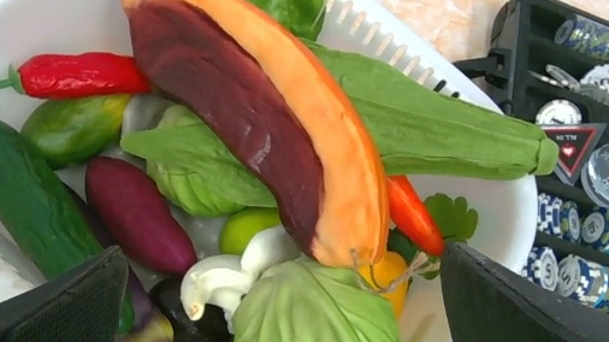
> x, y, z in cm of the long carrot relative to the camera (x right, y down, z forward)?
[8.8, 1.7, 37.7]
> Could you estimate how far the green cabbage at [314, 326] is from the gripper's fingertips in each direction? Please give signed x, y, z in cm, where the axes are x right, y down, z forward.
[1.5, 5.3, 12.0]
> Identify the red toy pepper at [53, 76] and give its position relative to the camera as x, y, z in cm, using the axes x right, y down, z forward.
[-15.2, -7.3, 33.8]
